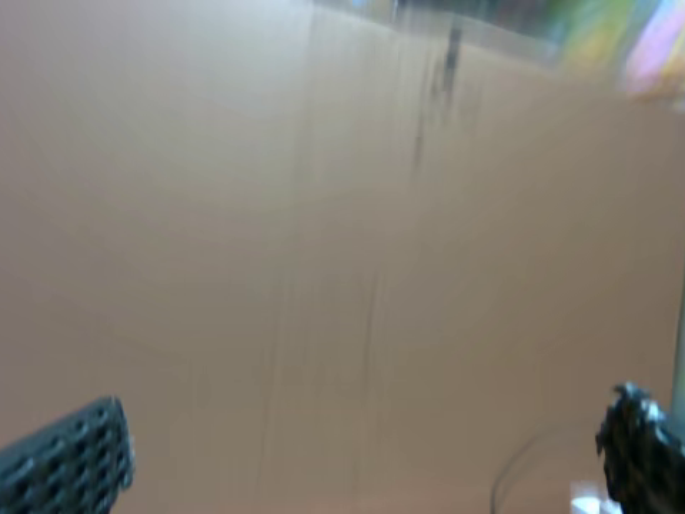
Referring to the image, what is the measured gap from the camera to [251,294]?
0.645 m

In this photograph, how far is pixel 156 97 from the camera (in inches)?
24.02

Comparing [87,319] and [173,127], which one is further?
[173,127]

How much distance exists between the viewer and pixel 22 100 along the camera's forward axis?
559mm

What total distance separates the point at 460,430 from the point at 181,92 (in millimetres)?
659

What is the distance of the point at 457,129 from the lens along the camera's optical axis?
0.768 meters

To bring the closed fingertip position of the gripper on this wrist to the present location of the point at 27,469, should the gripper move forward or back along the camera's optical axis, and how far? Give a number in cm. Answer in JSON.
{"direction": "back", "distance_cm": 3.0}

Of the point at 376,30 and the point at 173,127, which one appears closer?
the point at 173,127

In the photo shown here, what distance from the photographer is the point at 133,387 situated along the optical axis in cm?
58.9

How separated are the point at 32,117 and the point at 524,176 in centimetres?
74.0

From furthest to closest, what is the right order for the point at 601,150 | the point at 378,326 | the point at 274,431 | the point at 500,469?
the point at 601,150
the point at 500,469
the point at 378,326
the point at 274,431

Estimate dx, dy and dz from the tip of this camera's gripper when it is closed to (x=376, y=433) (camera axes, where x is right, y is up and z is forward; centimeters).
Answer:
(5.0, -23.3, 60.5)

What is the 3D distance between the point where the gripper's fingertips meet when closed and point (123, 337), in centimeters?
56.8

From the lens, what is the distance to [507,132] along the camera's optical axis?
2.635 ft

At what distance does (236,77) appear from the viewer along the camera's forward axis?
646mm

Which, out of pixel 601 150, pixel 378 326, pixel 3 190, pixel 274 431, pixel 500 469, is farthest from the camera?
pixel 601 150

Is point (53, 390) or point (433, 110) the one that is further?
point (433, 110)

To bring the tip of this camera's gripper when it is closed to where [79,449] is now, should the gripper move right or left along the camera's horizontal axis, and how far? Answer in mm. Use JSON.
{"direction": "left", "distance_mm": 45}

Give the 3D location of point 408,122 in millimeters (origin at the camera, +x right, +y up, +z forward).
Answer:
(106, 214, 736)

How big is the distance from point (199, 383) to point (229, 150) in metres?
0.316

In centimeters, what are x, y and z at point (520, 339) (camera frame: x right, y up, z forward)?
(31.0, -14.3, 80.0)

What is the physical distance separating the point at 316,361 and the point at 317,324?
0.175 feet

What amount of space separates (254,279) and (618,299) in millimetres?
703

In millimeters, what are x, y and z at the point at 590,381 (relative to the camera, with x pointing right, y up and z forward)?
(465, -234, 853)

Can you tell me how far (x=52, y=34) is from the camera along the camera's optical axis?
571mm

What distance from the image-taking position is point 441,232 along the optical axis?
752 millimetres

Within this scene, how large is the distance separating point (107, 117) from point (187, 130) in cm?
9.6
